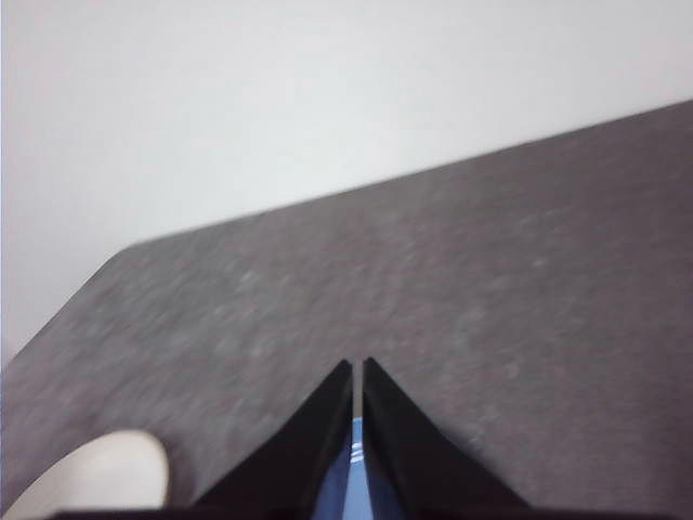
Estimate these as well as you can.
If you measured straight from the spot at column 549, row 410 to the spot at column 158, row 369 with a ruler, what would you get? A rough figure will do.
46 cm.
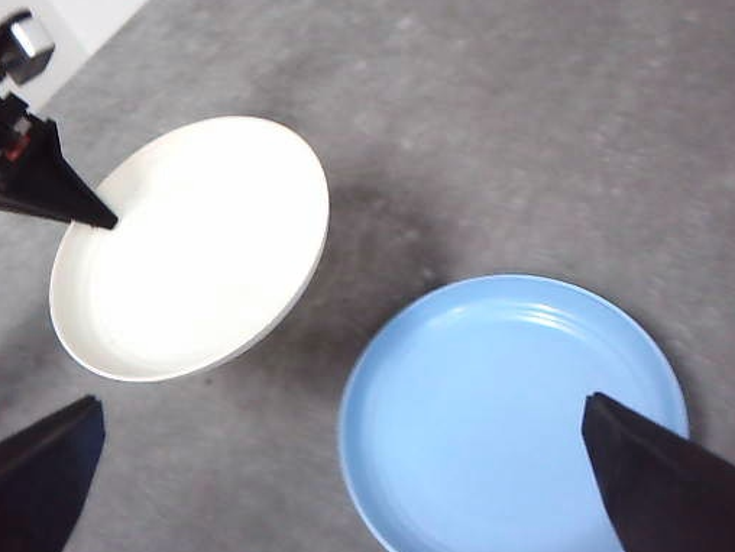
If you measured straight from the spot at column 731, row 89 to the spot at column 405, row 488 with a ruler, what would you get? A rough figure will do.
38 cm.
